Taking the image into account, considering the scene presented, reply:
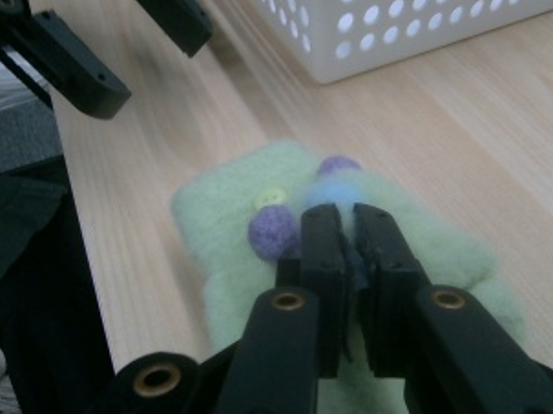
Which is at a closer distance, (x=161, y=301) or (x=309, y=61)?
(x=161, y=301)

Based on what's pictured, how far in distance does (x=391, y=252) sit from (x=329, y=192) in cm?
4.8

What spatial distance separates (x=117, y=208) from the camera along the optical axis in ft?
0.616

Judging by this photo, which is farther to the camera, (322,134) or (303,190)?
(322,134)

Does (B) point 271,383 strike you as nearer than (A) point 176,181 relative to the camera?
Yes

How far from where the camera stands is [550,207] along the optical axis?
0.556 feet

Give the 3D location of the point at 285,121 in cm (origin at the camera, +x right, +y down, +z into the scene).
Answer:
(0.5, -4.5, 21.1)

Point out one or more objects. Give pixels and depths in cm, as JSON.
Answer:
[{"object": "mitten", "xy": [221, 210], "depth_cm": 13.8}]

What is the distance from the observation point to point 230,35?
0.844 ft

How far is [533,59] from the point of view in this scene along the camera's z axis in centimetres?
22.7

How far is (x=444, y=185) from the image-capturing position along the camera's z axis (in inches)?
7.10

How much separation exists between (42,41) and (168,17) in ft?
0.247

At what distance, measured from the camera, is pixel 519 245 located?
161 mm

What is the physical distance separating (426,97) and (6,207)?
0.272 m

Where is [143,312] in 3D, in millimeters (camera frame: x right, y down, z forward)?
(-52, 42, 159)

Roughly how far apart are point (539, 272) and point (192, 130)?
0.175 meters

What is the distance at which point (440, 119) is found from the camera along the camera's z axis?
0.204 metres

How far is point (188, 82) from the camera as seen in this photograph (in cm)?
23.4
